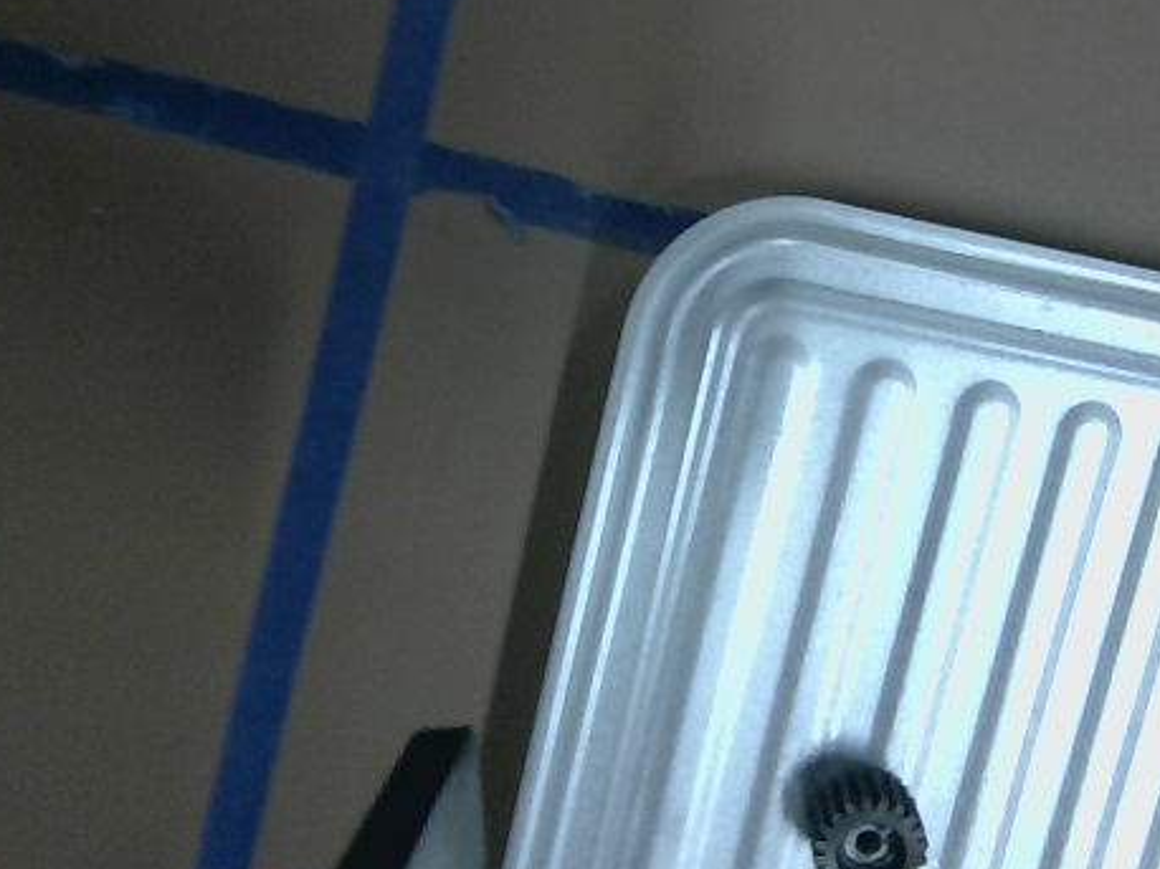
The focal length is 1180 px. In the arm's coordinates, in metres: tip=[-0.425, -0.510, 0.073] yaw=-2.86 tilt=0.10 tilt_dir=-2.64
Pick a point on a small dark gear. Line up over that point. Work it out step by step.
Small dark gear: at (870, 842)
Going straight down, the gripper lands at: (772, 601)
Error right in the picture ~ 0.017 m
Error up in the picture ~ -0.048 m
Picture right, in the arm's axes = (cos(yaw), sin(yaw)) = (cos(-2.86), sin(-2.86)) = (-0.961, -0.278)
Picture up, in the arm's axes = (-sin(yaw), cos(yaw)) = (0.278, -0.961)
Move = error right * picture right + error up * picture up = 0.017 * (-0.961, -0.278) + (-0.048) * (0.278, -0.961) = (-0.030, 0.041) m
New position = tip + move = (-0.425, -0.510) + (-0.030, 0.041) = (-0.455, -0.469) m
Distance to move = sqrt((-0.030)**2 + 0.041**2) = 0.051 m
Lined up before the move (within 0.02 m)? 0.051 >= 0.02, so no
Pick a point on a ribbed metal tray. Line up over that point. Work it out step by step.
Ribbed metal tray: at (958, 507)
Going straight down, the gripper lands at: (772, 601)
Error right in the picture ~ 0.036 m
Error up in the picture ~ 0.017 m
Picture right, in the arm's axes = (cos(yaw), sin(yaw)) = (cos(-2.86), sin(-2.86)) = (-0.961, -0.278)
Picture up, in the arm's axes = (-sin(yaw), cos(yaw)) = (0.278, -0.961)
Move = error right * picture right + error up * picture up = 0.036 * (-0.961, -0.278) + 0.017 * (0.278, -0.961) = (-0.030, -0.026) m
New position = tip + move = (-0.425, -0.510) + (-0.030, -0.026) = (-0.455, -0.536) m
Distance to move = sqrt((-0.030)**2 + (-0.026)**2) = 0.040 m
Lined up before the move (within 0.02 m)? 0.040 >= 0.02, so no
